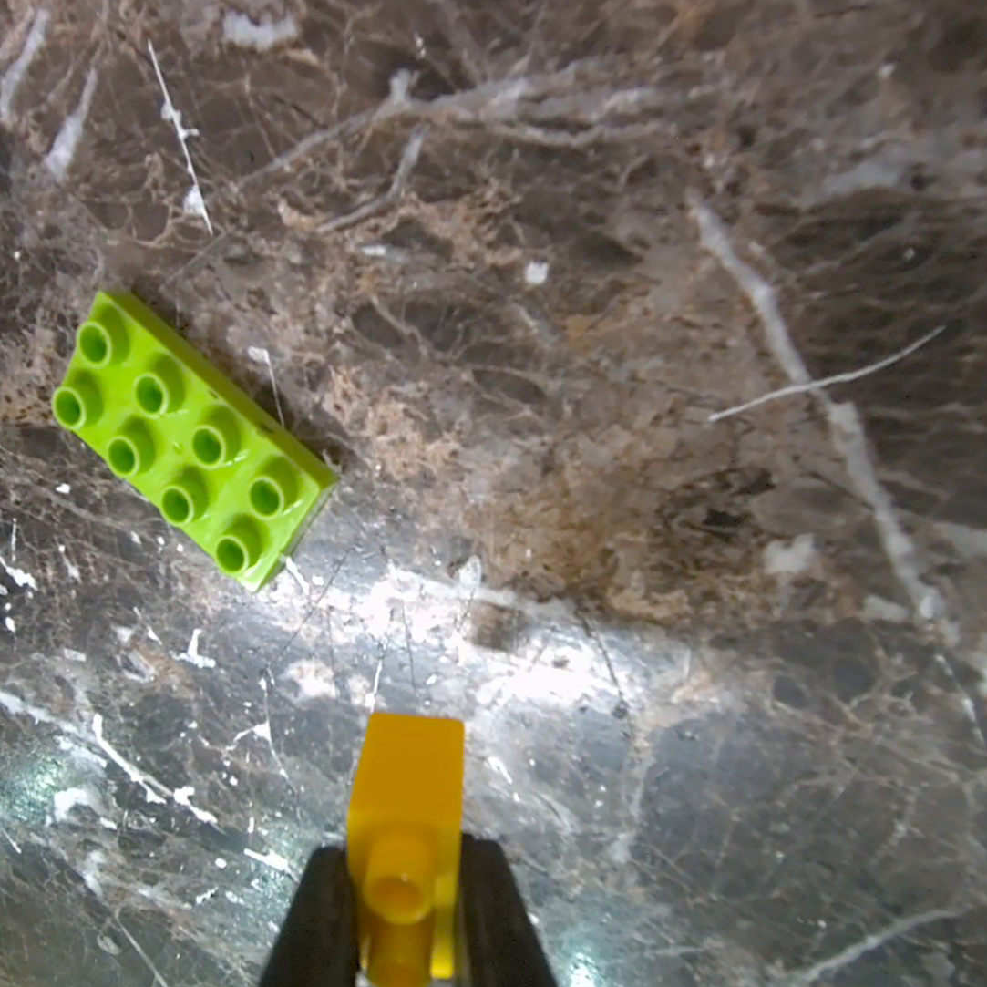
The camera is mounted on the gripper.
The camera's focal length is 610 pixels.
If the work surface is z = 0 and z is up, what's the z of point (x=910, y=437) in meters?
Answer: Roughly 0.000 meters
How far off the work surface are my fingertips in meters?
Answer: Roughly 0.052 meters
